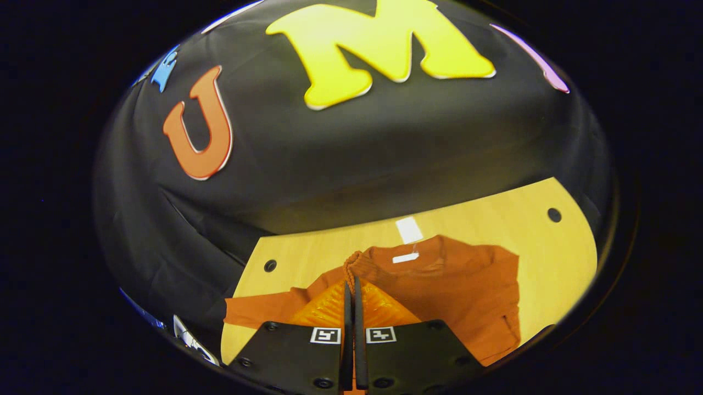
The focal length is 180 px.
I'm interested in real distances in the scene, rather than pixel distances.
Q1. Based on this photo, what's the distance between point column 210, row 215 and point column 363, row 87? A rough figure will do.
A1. 0.59 meters or so.

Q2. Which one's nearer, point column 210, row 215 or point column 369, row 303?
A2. Point column 369, row 303 is the nearer one.

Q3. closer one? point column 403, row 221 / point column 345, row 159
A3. Should be point column 345, row 159.

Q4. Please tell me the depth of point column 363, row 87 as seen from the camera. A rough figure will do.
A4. Somewhere near 0.24 meters.

